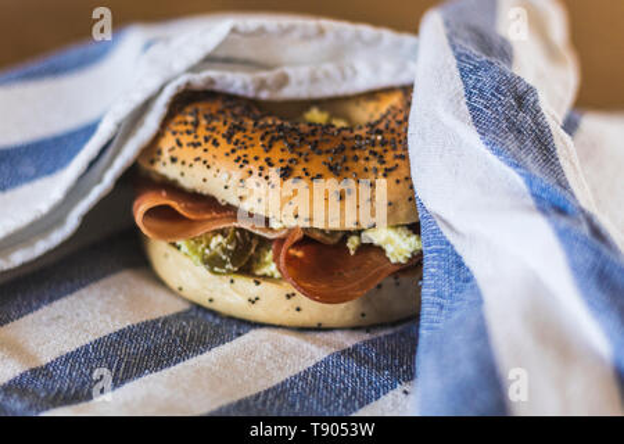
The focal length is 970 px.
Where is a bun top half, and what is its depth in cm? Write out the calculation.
Location: (291, 156)
Edge pixels: (150, 144), (408, 167)
Size in pixels = √((408 − 150)² + (167 − 144)²) = 259 px
Physical size ≈ 9.1 cm
Depth = focal length × physical size / size in pixels = 970 × 9.1 / 259 = 34.1 cm
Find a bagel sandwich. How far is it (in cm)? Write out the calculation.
Location: (283, 207)
Edge pixels: (139, 176), (419, 237)
Size in pixels = √((419 − 139)² + (237 − 176)²) = 287 px
Physical size ≈ 10.1 cm
Depth = focal length × physical size / size in pixels = 970 × 10.1 / 287 = 34.1 cm
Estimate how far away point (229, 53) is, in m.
0.377
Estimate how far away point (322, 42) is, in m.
0.381
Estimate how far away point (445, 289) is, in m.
0.298
